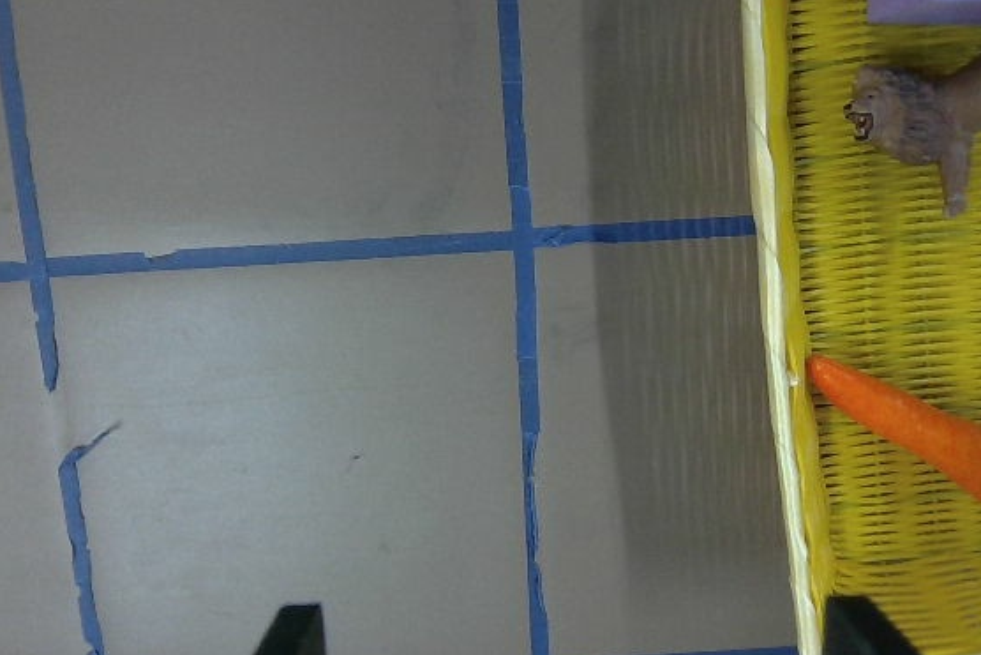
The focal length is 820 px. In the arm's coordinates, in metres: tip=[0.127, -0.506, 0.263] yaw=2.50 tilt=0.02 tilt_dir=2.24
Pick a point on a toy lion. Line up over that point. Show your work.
Toy lion: pixel (921, 119)
Spot straight below the gripper: (525, 381)
Gap right in the picture ≈ 0.177 m
Gap up in the picture ≈ 0.122 m
Picture right, in the arm's axes = (cos(yaw), sin(yaw)) = (cos(2.50), sin(2.50)) = (-0.801, 0.598)
Picture up, in the arm's axes = (-sin(yaw), cos(yaw)) = (-0.598, -0.801)
Move = gap right × picture right + gap up × picture up = 0.177 × (-0.801, 0.598) + 0.122 × (-0.598, -0.801) = (-0.215, 0.008) m
New position = tip + move = (0.127, -0.506) + (-0.215, 0.008) = (-0.088, -0.498) m
Distance to move = √((-0.215)² + 0.008²) = 0.215 m
Lined up before the move (within 0.02 m)? 0.215 ≥ 0.02, so no
